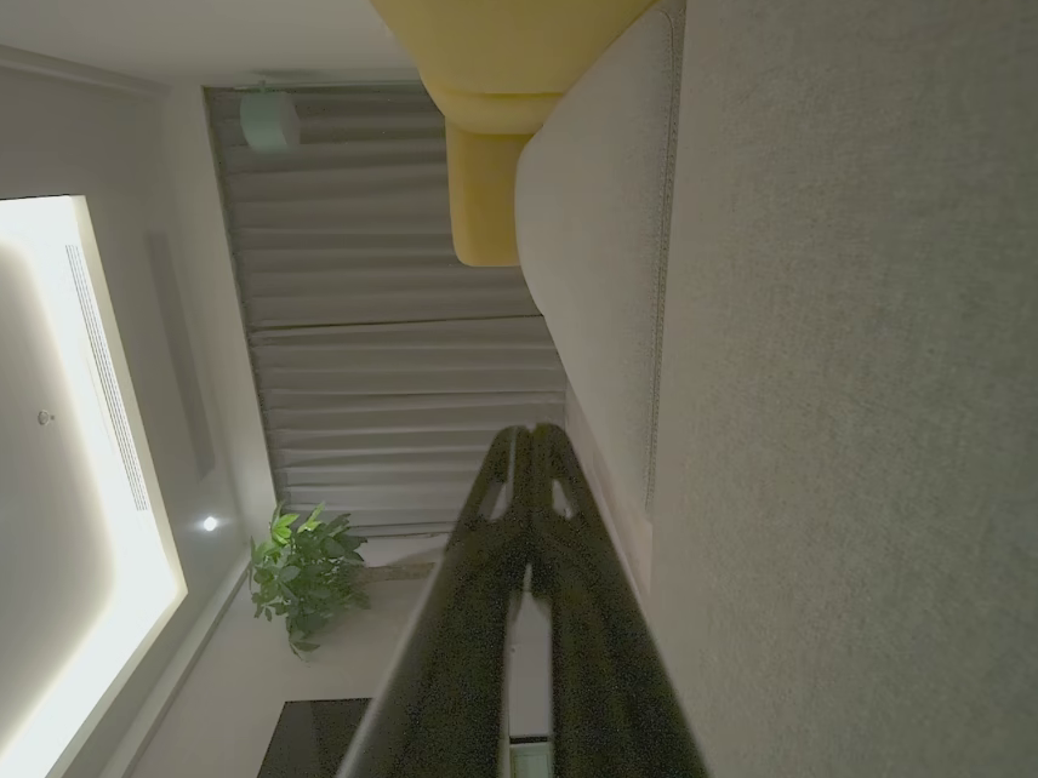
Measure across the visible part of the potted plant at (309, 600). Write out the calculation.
True span ~ 77.8 cm
Endpoints: (304, 515), (313, 649)
Apparent span = sqrt((313 - 304)**2 + (649 - 515)**2) = 134 px
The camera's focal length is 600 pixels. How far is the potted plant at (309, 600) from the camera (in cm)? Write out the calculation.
Distance = focal length * true span / apparent span = 600 * 77.8 / 134 = 348.4 cm
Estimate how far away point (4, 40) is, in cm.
202.5
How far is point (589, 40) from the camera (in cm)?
81.9
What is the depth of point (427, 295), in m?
3.773
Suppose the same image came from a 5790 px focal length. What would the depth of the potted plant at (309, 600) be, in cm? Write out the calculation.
Distance = focal length * true span / apparent span = 5790 * 77.8 / 134 = 3361.7 cm
